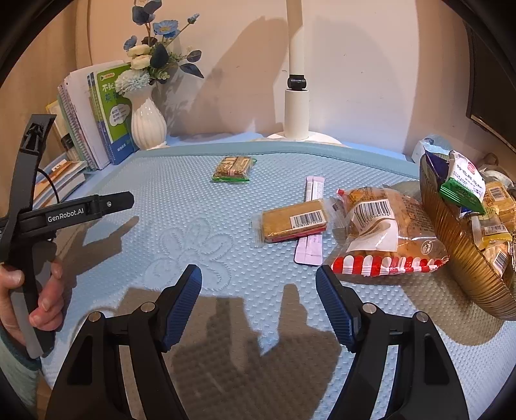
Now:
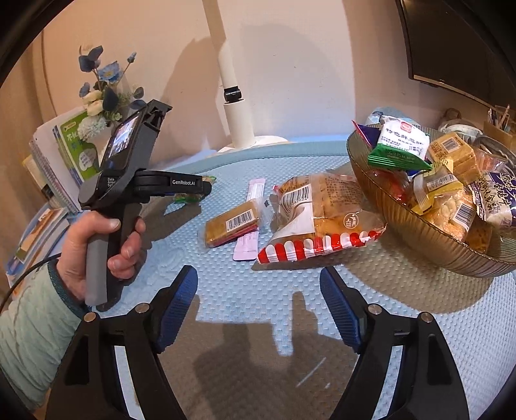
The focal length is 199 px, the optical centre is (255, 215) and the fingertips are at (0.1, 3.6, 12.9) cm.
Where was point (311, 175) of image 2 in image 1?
[385, 190]
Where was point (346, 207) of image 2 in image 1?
[424, 232]
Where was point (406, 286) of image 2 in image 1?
[447, 316]
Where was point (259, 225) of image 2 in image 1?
[325, 229]
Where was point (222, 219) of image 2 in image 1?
[286, 214]
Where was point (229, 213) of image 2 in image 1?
[292, 208]
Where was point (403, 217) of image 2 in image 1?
[465, 253]
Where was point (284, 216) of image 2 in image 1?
[357, 226]
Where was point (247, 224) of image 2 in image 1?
[316, 225]
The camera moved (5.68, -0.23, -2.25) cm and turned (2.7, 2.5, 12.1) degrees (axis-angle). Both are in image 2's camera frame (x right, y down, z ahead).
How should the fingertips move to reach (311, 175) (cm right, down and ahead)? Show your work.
Match in image 1: (385, 190)
Lens distortion: too large to triangulate
Estimated depth ~ 19.2 cm
Right of the camera ~ 5.6 cm
Down from the camera ~ -4.0 cm
Offset = (right, down, depth) - fingertips = (5.6, -4.0, 19.2) - (0.1, 3.6, 12.9) = (5.5, -7.6, 6.3) cm
If I closed now, would that point be between the fingertips? no
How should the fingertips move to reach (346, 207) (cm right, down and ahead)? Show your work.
Match in image 1: (424, 232)
Lens distortion: too large to triangulate
Estimated depth ~ 14.1 cm
Right of the camera ~ 7.0 cm
Down from the camera ~ -0.7 cm
Offset = (right, down, depth) - fingertips = (7.0, -0.7, 14.1) - (0.1, 3.6, 12.9) = (6.9, -4.3, 1.2) cm
If I closed now, would that point be between the fingertips? no
